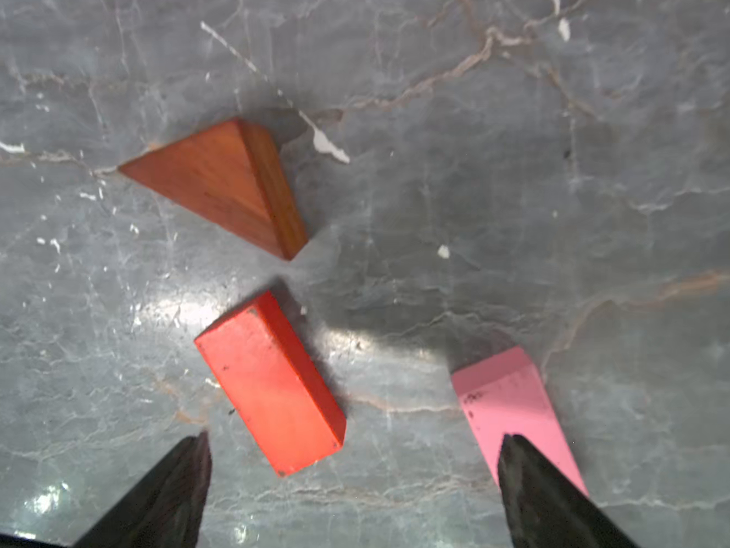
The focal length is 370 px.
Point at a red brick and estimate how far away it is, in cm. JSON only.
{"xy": [271, 383], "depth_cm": 13.5}
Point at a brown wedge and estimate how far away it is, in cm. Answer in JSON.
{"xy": [227, 182], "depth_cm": 10.8}
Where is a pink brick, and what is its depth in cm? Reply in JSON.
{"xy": [511, 404], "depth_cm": 12.8}
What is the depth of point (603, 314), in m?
0.135
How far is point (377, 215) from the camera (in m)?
0.136
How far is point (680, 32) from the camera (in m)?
0.117
